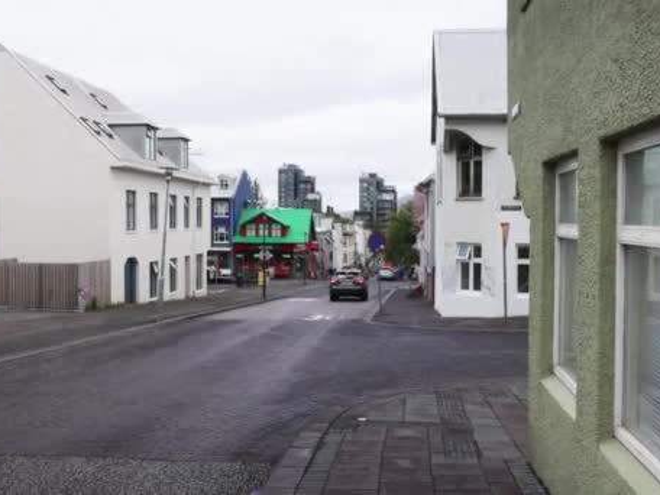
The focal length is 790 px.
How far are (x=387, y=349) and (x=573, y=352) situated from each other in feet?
38.0

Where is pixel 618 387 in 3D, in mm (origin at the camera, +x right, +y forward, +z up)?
(1548, 4217, -749)

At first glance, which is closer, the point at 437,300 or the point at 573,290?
the point at 573,290

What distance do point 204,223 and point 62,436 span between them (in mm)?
36116

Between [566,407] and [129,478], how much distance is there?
3.79 meters

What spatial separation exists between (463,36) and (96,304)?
1756 cm

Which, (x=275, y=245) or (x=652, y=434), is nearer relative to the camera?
(x=652, y=434)

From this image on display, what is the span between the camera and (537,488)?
617 cm

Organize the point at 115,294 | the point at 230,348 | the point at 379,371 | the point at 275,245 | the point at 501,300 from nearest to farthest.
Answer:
the point at 379,371 → the point at 230,348 → the point at 501,300 → the point at 115,294 → the point at 275,245

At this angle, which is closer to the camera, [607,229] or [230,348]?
[607,229]

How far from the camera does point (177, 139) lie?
40.6 m

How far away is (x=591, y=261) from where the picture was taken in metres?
4.43

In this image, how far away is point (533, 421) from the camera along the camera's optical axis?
655 cm

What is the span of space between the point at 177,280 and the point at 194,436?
3189 centimetres

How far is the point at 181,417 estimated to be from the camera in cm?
949

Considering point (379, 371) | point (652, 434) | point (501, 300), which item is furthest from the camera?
point (501, 300)

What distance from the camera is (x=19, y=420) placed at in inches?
366

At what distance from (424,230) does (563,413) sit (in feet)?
130

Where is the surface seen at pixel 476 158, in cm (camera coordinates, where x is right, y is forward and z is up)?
(487, 2622, 295)

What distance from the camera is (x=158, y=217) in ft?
120

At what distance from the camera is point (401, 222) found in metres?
57.7

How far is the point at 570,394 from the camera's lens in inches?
215

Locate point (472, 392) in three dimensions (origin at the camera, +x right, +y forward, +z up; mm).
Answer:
(1982, 10989, -2022)
